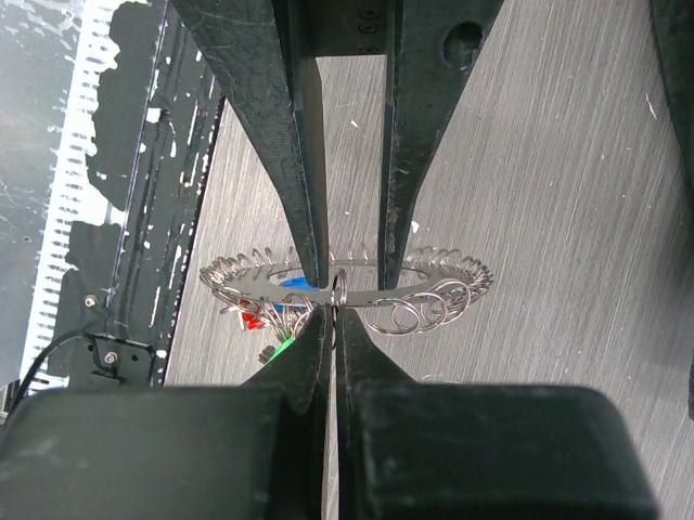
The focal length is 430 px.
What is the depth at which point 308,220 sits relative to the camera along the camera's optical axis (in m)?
0.121

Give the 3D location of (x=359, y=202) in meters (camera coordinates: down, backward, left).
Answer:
(-0.057, -0.387, -0.017)

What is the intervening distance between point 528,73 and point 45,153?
1.428 feet

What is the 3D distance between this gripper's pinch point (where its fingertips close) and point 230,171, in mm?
270

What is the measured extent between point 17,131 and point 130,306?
0.589ft

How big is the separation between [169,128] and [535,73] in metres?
0.329

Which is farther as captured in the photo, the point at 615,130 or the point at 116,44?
the point at 615,130

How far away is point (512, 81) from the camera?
379 millimetres

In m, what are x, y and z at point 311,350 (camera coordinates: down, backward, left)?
(0.020, -0.101, 0.007)

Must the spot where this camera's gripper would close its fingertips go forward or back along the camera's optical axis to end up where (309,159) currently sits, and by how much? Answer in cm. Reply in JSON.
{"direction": "back", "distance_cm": 4.0}

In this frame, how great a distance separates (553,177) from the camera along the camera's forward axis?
39.0 centimetres

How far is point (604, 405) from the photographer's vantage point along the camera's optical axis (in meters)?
0.034

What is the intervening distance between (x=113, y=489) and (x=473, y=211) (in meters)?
0.392

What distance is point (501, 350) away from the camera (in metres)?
0.406

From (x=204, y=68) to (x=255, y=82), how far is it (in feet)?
1.057

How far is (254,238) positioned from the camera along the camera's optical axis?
0.387 meters

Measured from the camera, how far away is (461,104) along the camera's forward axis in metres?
0.380

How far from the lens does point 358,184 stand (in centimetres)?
38.5

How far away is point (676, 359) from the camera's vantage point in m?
0.412

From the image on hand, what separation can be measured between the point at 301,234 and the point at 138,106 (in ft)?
1.059

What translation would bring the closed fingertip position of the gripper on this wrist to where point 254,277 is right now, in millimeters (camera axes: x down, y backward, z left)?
(-12, -45, 37)

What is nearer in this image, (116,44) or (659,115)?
(116,44)

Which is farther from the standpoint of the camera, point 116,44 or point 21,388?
point 21,388

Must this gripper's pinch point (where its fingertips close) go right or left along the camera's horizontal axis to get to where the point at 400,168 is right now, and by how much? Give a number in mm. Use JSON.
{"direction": "right", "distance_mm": 17}

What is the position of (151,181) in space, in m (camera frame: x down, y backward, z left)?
(-0.074, -0.378, 0.169)
